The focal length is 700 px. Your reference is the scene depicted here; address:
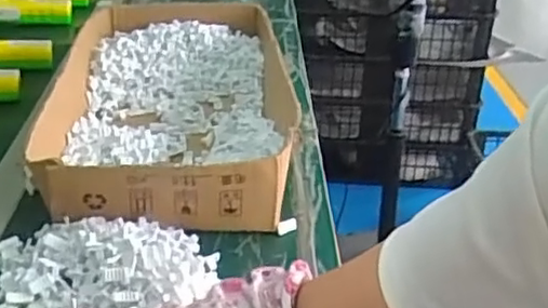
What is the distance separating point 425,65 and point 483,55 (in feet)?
0.510

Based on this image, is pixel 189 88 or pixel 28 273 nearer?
pixel 28 273

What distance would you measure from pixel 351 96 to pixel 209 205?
1382 mm

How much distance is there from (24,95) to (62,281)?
50.4cm

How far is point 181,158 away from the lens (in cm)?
73.2

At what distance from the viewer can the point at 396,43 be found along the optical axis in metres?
1.370

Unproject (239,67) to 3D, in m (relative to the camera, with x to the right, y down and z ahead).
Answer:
(-0.044, -0.110, 0.889)

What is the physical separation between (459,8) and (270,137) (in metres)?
1.286

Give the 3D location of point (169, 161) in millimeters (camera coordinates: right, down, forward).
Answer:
(-109, 8, 724)

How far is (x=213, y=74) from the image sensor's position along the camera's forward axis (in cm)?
88.3

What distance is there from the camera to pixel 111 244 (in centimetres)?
56.0

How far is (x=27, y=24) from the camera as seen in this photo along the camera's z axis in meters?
1.114

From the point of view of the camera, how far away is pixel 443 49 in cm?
186.2

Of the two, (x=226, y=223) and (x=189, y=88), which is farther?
(x=189, y=88)

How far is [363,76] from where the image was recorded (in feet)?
6.306

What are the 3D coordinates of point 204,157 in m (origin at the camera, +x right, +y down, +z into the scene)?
(-0.072, 0.003, 0.728)

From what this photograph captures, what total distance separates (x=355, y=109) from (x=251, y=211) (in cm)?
139.0

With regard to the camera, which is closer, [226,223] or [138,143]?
[226,223]

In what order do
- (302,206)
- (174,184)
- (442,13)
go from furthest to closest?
(442,13), (302,206), (174,184)

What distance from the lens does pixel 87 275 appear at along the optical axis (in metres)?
0.550

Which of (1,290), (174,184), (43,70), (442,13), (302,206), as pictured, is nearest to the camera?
(1,290)

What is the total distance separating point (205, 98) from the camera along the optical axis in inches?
33.53

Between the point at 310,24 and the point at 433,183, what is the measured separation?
596 mm
